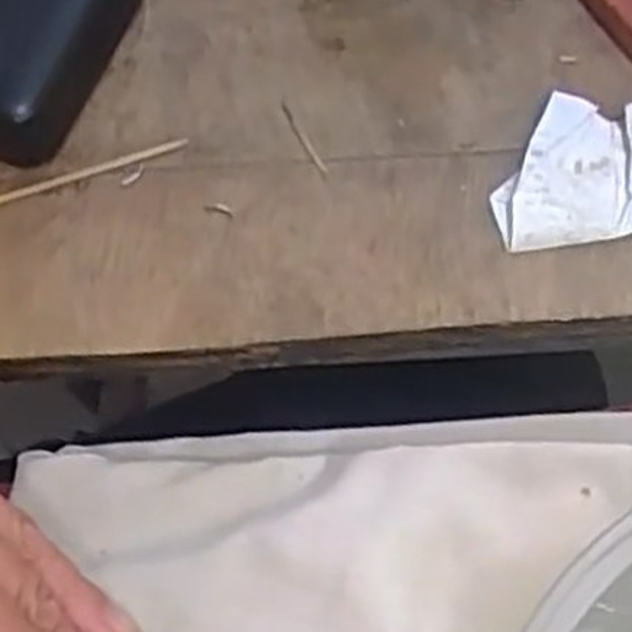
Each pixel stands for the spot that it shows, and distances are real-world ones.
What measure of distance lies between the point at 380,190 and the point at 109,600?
0.126m

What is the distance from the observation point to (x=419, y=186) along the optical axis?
299 millimetres

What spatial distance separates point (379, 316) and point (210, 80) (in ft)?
0.290

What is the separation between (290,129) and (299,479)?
96mm

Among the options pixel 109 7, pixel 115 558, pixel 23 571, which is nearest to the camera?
pixel 23 571

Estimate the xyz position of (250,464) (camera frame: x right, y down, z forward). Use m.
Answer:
(-0.017, 0.039, 0.296)

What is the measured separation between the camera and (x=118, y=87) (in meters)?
0.320

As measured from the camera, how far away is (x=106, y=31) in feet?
1.059

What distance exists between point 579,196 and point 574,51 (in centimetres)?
5.5

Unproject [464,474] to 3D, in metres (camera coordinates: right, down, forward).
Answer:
(0.038, 0.040, 0.281)

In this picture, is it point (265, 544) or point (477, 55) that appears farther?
point (477, 55)

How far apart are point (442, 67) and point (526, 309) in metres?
0.080

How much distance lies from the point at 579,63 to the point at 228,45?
102 millimetres

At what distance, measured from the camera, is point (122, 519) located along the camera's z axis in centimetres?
29.3

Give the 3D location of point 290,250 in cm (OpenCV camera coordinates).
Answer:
(-0.7, -1.7, 29.3)

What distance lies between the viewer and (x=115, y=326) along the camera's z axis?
0.936 feet

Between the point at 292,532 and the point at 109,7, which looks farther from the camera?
the point at 109,7

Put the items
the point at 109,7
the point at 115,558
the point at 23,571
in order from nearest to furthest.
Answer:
the point at 23,571 → the point at 115,558 → the point at 109,7

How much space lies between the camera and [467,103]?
12.20 inches

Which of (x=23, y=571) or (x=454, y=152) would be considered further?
(x=454, y=152)

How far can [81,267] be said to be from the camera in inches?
11.55

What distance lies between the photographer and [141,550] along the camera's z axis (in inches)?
11.42

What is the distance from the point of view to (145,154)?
30.7 centimetres
